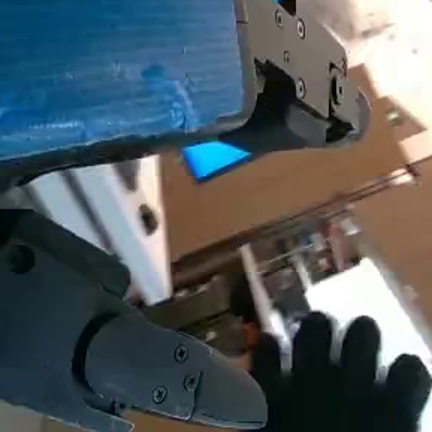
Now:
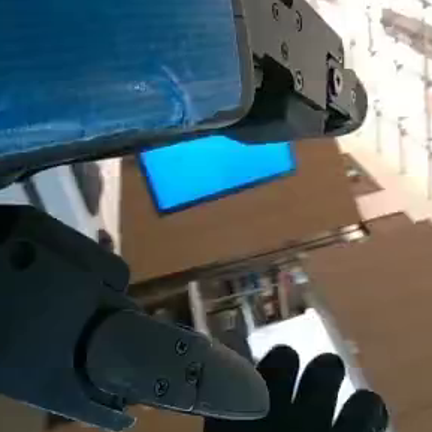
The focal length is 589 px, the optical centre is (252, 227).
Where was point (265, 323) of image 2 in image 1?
[322, 278]
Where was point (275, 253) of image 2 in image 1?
[323, 207]
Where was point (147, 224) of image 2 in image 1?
[189, 194]
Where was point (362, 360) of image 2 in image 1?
[422, 305]
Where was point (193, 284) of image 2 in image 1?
[246, 247]
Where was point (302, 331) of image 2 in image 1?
[358, 282]
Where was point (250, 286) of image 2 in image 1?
[303, 242]
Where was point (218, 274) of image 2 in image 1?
[269, 235]
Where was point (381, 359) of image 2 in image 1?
out of view
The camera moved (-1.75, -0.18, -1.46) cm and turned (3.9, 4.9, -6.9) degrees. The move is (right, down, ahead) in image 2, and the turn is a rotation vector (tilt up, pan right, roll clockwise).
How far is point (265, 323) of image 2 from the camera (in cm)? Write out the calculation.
Match in image 1: (322, 278)
Lens distortion: small
Corrected for the turn = (322, 278) rotated by (-3.9, -4.9, 6.9) degrees = (263, 323)
Shift in x = 263 - 265 = -2 px, too small to triangulate
Estimated depth ≈ 375.0 cm
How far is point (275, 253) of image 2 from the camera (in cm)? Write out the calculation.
Match in image 1: (323, 207)
Lens distortion: small
Corrected for the turn = (323, 207) rotated by (-3.9, -4.9, 6.9) degrees = (272, 253)
Shift in x = 272 - 275 = -3 px, too small to triangulate
Estimated depth ≈ 404.4 cm
